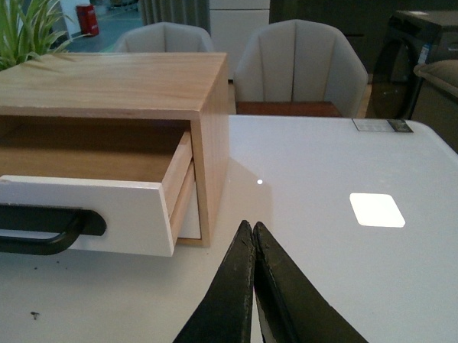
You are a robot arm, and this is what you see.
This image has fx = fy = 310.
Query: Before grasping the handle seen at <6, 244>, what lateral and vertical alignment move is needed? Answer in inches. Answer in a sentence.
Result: For a straight-on approach to the handle seen at <6, 244>, shift the end effector 7.2 in left and 4.2 in down.
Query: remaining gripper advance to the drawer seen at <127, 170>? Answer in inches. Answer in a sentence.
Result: The remaining forward travel before the fingers are even with the drawer is 9.8 in.
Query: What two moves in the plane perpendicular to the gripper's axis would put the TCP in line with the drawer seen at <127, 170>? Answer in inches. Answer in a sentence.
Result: To center the drawer seen at <127, 170> on the tool axis, the gripper moves 5.3 in left and 5.1 in down.
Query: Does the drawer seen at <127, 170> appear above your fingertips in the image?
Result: Yes.
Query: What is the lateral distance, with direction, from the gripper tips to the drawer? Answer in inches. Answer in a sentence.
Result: The lateral shift required before the jaws line up with the drawer is 5.3 in left.
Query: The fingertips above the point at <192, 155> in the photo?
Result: No.
